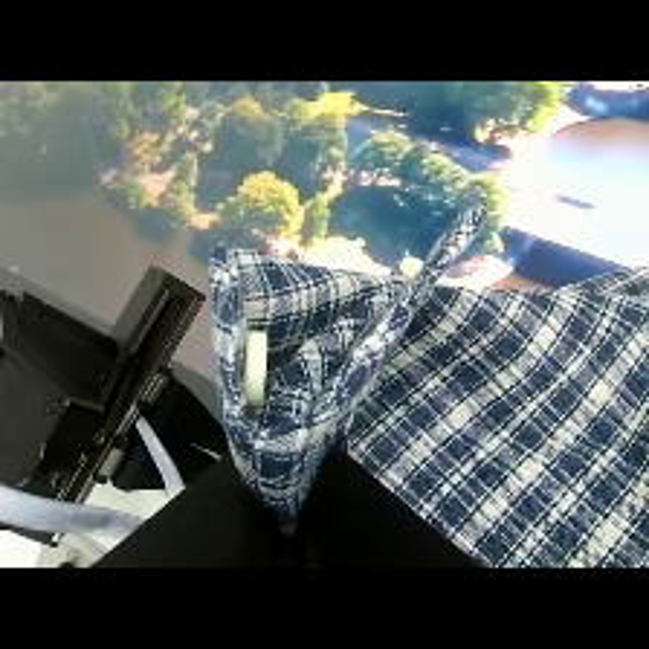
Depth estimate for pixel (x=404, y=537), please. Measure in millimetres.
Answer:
94 millimetres.
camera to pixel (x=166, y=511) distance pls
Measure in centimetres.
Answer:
11 centimetres.
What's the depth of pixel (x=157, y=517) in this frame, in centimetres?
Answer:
11 centimetres.
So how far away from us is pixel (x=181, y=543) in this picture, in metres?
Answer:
0.10 metres.
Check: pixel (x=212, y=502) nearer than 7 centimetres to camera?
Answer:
No.
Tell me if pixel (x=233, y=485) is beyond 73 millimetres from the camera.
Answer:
Yes.
